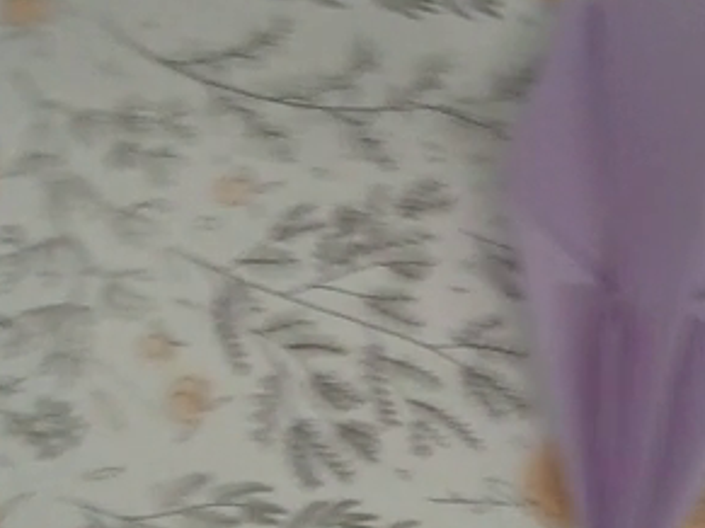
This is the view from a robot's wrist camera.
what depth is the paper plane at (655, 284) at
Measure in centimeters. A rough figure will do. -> Estimated at 31 cm.
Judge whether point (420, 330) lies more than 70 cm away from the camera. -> No.
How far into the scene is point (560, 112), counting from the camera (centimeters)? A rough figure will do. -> 32 cm from the camera.
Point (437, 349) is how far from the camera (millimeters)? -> Approximately 298 mm.
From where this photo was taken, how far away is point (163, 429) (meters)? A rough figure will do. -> It's roughly 0.29 m from the lens.
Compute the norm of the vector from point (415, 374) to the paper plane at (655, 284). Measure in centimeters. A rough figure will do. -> approx 8 cm
